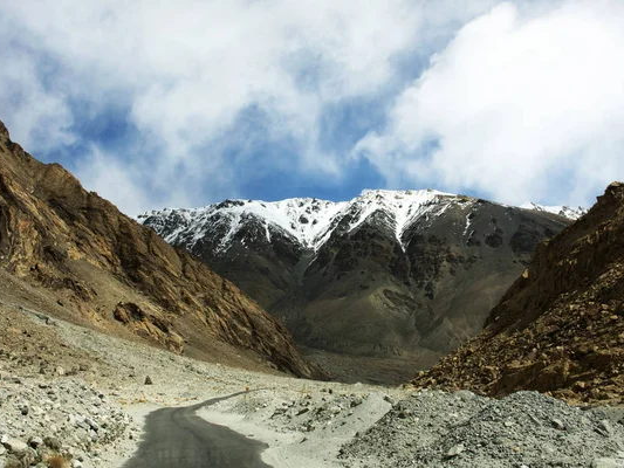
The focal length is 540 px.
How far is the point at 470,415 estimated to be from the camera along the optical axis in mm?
16340

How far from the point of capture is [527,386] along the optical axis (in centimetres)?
2223

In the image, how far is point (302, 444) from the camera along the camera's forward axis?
62.0 feet

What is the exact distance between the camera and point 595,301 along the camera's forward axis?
2478 centimetres

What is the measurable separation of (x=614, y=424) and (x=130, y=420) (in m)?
17.5

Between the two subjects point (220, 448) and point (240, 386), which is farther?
point (240, 386)

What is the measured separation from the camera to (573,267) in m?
31.7

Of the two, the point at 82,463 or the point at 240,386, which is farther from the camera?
the point at 240,386

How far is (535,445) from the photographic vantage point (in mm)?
12055

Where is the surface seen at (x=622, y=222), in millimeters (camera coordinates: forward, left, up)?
(29989, -17379, 624)

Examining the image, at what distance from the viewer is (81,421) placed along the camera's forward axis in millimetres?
15470

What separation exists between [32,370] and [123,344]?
28638 mm

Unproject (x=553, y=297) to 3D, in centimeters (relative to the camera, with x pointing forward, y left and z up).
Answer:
(3154, -1418, -375)

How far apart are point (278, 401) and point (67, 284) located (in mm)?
51498

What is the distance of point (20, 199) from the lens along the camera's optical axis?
259 ft

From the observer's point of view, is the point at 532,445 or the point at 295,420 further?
the point at 295,420

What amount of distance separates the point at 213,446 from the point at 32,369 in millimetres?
21138

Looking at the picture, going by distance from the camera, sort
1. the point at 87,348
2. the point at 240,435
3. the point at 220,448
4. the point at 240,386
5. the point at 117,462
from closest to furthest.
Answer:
the point at 117,462 → the point at 220,448 → the point at 240,435 → the point at 87,348 → the point at 240,386

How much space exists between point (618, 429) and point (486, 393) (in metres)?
12.7

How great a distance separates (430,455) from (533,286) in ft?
84.4

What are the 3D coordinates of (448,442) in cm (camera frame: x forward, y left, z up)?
(1356, -346, -527)

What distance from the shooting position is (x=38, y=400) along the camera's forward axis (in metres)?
14.9

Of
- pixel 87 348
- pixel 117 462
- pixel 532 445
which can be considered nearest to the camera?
pixel 532 445
